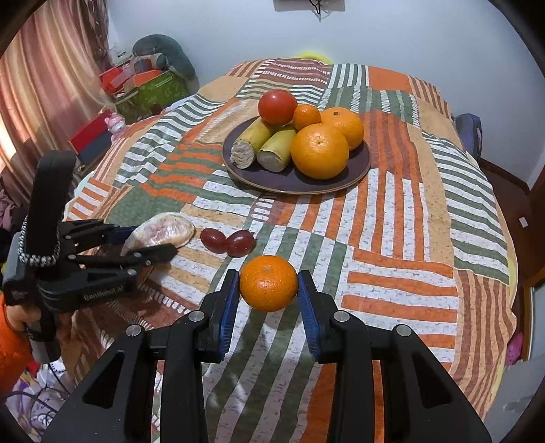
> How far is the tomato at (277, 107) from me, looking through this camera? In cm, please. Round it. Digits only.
22
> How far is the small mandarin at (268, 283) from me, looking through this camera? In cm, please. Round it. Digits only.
11
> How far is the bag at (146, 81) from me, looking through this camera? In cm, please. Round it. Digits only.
103
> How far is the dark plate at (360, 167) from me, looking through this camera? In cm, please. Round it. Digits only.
23
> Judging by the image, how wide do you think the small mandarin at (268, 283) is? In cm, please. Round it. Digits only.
3
